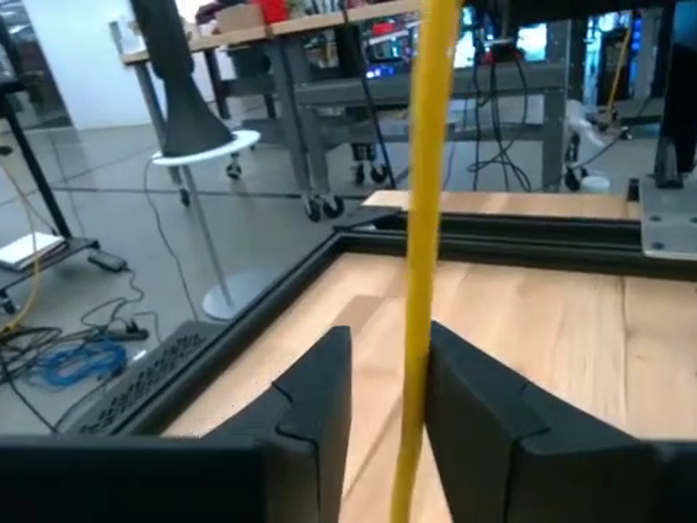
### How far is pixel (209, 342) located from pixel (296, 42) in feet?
7.3 feet

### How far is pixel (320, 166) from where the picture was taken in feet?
8.4 feet

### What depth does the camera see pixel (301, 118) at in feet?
8.0 feet

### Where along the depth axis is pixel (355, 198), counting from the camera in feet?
9.1 feet

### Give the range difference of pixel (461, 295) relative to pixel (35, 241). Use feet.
-6.3 feet

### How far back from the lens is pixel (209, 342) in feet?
1.2 feet

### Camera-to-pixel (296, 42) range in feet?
7.5 feet

